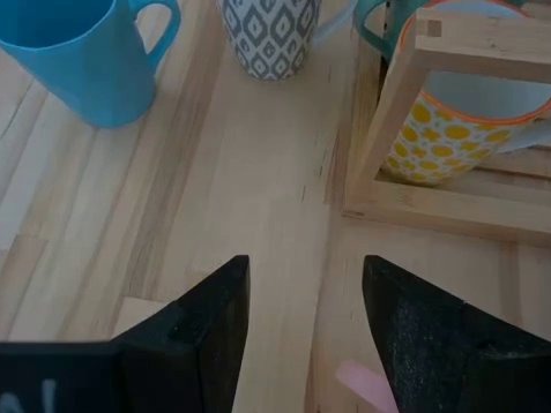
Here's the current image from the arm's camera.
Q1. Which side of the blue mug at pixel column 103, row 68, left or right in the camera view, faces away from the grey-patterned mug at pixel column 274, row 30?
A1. left

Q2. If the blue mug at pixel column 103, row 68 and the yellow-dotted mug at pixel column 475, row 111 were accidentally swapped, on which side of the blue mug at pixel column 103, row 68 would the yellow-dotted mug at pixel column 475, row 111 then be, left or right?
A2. left

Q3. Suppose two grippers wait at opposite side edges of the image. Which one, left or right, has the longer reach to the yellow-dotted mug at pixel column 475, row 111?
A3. left

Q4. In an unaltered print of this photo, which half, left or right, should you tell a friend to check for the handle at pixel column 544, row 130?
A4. right

